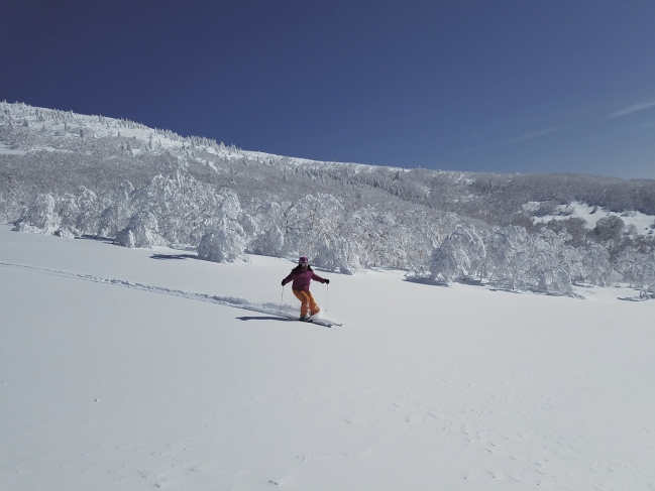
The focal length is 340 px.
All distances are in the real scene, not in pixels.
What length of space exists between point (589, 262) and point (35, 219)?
250 ft

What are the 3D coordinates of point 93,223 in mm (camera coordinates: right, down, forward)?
(-29773, -2825, 43145)

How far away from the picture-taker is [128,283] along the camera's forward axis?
1387 centimetres

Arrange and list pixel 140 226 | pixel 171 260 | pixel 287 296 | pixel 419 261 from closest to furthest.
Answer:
pixel 287 296, pixel 171 260, pixel 140 226, pixel 419 261

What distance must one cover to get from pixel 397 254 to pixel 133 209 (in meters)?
34.8

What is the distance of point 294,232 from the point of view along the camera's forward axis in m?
39.1

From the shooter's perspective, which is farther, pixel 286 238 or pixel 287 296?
pixel 286 238

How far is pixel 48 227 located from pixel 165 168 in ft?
81.3

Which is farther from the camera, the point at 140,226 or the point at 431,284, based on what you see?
the point at 431,284

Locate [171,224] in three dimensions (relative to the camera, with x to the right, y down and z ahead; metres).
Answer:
(-17.65, -2.39, 38.28)

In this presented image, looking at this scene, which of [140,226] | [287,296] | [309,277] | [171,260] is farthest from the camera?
[140,226]

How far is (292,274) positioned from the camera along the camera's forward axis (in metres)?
10.7

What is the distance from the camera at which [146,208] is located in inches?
1193

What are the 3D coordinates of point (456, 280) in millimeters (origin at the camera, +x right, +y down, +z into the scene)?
(15477, 4229, 40536)

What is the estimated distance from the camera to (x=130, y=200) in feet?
124

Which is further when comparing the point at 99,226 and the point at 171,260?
the point at 99,226

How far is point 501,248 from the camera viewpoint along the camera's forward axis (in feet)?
140

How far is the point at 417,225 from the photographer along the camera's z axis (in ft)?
217

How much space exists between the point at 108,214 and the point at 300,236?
808 inches

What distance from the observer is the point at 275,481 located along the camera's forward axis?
10.5 ft

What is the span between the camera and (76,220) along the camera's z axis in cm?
4374

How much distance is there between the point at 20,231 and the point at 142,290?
96.6 feet

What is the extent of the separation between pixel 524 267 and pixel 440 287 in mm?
17902
